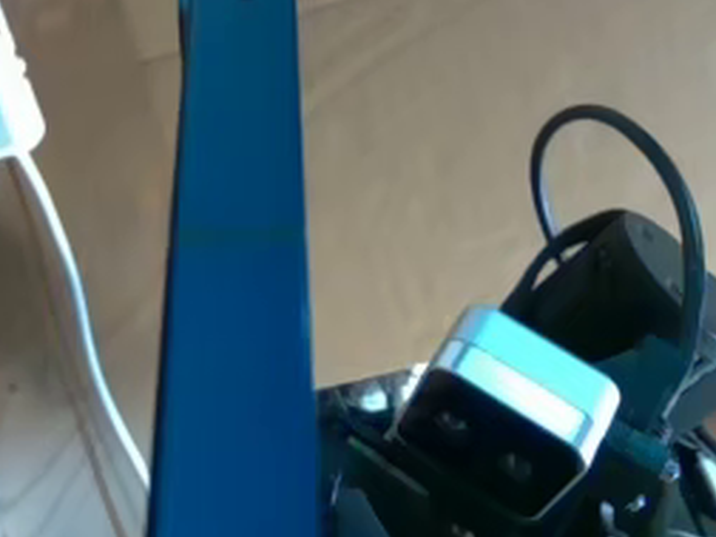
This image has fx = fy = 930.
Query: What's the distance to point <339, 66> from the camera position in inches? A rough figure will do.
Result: 37 inches
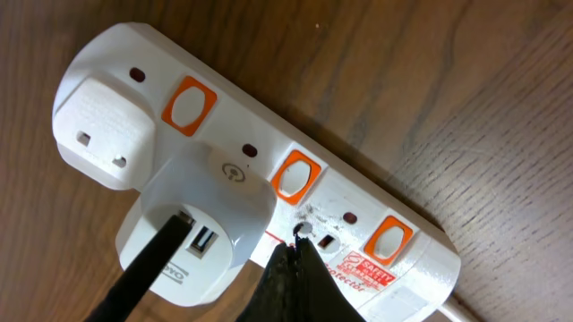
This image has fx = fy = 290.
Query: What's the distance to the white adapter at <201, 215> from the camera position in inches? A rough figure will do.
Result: 4 inches
